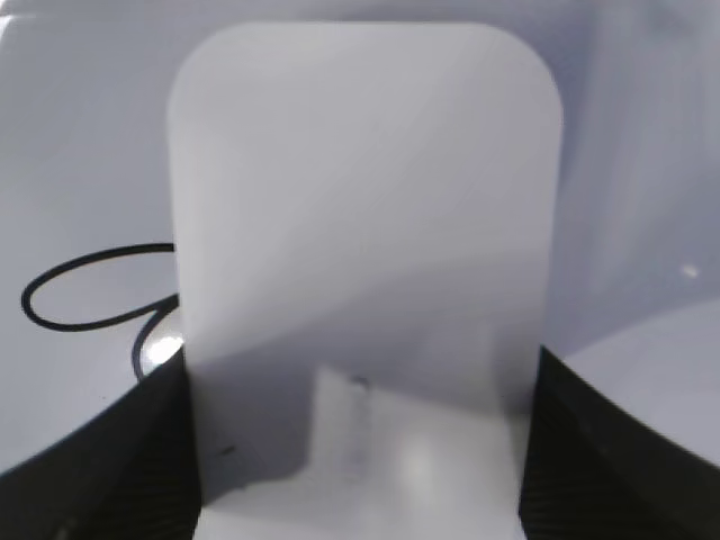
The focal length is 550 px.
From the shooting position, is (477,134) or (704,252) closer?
(477,134)

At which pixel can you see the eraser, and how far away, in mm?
(360, 225), 88 mm

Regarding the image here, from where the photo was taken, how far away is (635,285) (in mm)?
133

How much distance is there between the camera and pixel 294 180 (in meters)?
0.09

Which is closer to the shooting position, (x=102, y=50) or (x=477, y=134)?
(x=477, y=134)

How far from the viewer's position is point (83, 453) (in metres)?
0.07

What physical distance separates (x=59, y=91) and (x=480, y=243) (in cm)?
9.8

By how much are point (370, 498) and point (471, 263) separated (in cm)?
4.8

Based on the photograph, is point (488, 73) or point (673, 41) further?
point (673, 41)

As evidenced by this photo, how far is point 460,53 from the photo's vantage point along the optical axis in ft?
0.27

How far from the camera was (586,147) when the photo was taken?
0.12 m

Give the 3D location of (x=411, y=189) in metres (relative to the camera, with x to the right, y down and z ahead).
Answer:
(0.008, -0.009, 0.087)

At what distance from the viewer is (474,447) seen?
0.10 metres

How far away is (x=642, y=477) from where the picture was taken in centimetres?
6.9

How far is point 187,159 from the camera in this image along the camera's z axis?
0.09 meters

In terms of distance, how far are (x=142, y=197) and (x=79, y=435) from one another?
6.3cm

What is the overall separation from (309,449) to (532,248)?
0.05 metres

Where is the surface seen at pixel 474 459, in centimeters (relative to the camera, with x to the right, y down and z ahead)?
(2.0, 3.8, 10.0)
